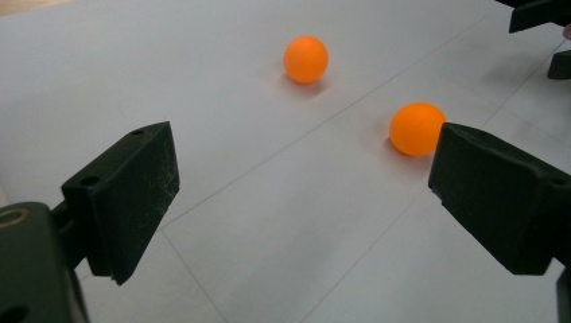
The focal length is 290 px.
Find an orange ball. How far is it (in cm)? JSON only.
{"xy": [306, 57], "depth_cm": 24.3}
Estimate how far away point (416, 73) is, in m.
0.303
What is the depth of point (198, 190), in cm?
19.2
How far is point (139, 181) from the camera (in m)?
0.074
